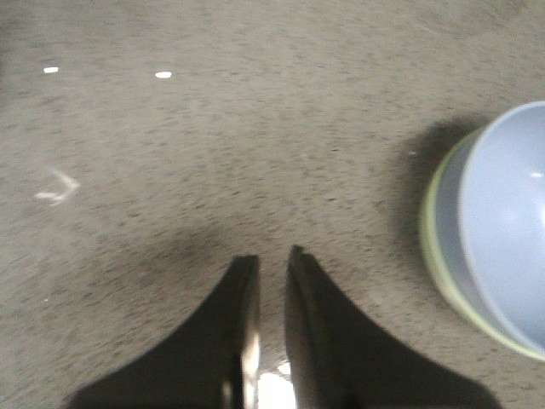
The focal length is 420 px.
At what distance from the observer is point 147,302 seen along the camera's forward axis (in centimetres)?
25.5

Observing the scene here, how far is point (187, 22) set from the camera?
30.5 centimetres

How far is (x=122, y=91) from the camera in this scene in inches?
11.35

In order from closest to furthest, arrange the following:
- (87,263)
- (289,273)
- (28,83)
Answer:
(289,273) < (87,263) < (28,83)

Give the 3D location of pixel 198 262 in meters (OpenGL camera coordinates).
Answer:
(-0.047, -0.048, -0.263)

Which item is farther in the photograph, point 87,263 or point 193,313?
point 87,263

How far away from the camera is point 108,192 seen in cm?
27.0

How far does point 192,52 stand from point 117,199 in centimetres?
11.6

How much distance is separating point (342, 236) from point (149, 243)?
0.12m

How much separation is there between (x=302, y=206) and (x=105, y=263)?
0.424ft

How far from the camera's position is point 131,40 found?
11.74 inches

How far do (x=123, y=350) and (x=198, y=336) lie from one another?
0.648 ft

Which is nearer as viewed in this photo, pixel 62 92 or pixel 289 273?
pixel 289 273

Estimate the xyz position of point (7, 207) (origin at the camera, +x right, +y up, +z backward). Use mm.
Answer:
(-166, -14, -263)

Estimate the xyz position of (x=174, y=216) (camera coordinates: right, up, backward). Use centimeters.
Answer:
(-6.4, -2.0, -26.9)

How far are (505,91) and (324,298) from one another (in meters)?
0.29

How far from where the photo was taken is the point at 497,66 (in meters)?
0.32

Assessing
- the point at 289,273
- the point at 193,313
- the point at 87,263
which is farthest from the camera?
the point at 87,263

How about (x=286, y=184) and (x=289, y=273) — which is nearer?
(x=289, y=273)

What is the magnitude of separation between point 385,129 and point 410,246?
84mm

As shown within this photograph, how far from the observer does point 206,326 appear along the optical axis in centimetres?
8.0

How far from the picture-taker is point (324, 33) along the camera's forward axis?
0.31m

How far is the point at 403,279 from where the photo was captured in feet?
0.89
